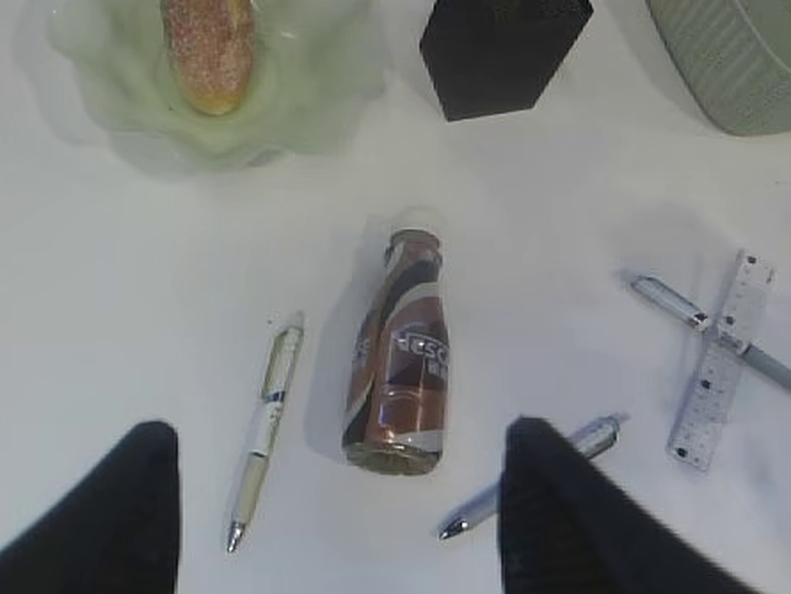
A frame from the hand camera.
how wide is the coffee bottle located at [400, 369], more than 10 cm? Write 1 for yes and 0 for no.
0
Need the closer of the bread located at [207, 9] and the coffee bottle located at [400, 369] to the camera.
the coffee bottle
